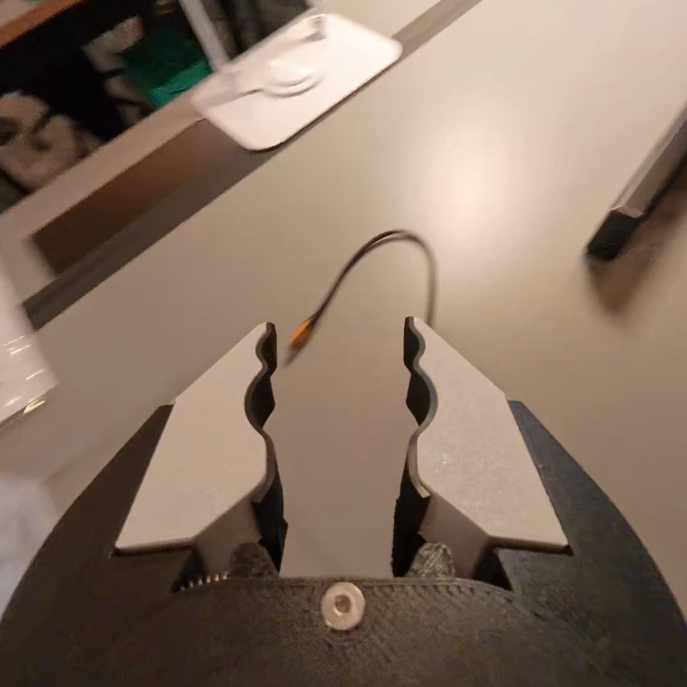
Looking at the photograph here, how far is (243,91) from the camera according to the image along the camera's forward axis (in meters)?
0.464

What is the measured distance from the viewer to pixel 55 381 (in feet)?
1.084

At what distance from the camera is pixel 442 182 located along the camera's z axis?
1.199 feet

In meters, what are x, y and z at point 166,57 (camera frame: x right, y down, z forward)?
(-0.805, -1.292, 1.717)

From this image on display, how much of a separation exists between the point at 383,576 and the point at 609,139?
43.5 centimetres

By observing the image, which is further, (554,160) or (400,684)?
(554,160)

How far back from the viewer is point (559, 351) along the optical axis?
27.7 centimetres

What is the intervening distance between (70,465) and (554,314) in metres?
0.415

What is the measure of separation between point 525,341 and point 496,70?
1.100 feet

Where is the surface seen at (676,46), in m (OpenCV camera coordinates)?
(0.349, -0.309, 0.398)

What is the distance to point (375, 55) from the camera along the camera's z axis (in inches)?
18.14

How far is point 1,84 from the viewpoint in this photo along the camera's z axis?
47.50 inches

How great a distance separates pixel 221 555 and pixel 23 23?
1.656m

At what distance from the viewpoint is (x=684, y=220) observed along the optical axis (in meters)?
0.308

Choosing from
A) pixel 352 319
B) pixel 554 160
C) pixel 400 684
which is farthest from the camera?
pixel 554 160

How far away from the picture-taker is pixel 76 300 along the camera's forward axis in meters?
0.369

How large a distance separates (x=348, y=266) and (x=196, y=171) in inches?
9.13

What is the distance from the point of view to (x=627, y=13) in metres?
0.431

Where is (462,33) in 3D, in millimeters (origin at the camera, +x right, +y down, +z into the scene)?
(144, -373, 460)

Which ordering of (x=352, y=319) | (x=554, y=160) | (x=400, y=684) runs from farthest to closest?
(x=554, y=160), (x=352, y=319), (x=400, y=684)

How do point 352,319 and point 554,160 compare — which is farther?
point 554,160

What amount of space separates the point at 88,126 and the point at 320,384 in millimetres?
2079
